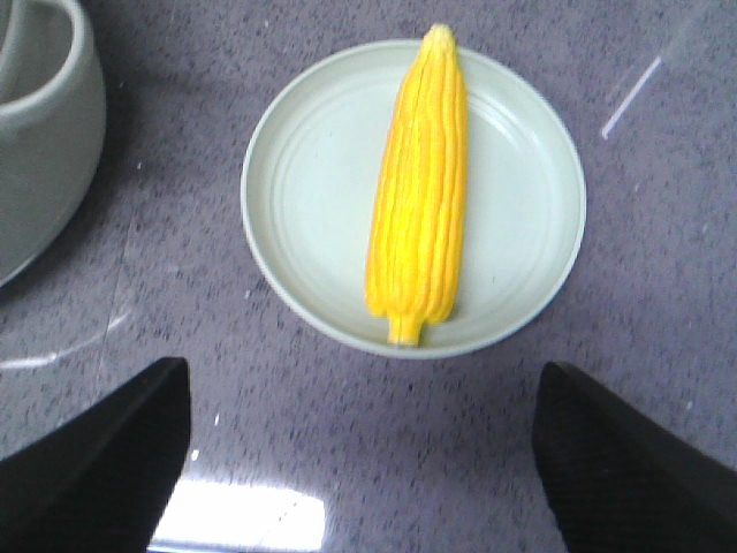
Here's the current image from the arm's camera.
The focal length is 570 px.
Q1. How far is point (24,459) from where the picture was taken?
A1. ~3.1 in

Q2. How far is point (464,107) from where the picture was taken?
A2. ~12.6 in

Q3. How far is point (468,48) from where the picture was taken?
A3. ~15.1 in

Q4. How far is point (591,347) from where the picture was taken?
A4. ~13.1 in

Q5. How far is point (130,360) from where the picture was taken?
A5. ~12.6 in

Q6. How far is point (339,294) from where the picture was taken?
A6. ~12.8 in

